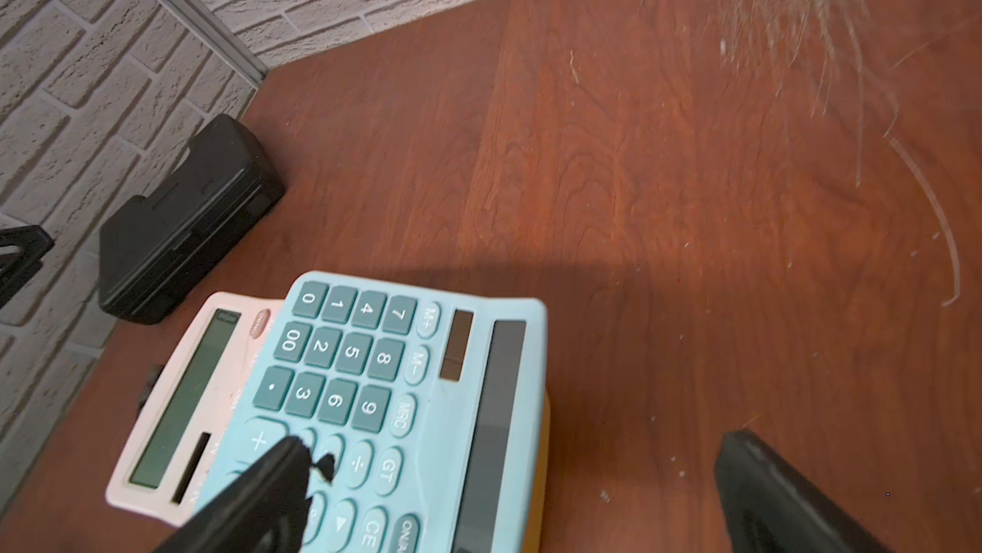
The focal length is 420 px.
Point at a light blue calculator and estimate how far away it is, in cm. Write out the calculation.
Location: (399, 373)
Endpoints: (230, 420), (538, 460)
Apparent size = sqrt((538 - 230)**2 + (460 - 420)**2) = 311 px
Actual size ~ 14.8 cm
Depth = focal length * actual size / apparent size = 420 * 14.8 / 311 = 20.0 cm
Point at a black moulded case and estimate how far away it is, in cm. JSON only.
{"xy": [170, 234], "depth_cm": 49.9}
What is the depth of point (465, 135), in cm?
47.1
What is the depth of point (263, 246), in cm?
51.5
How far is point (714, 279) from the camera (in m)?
0.287
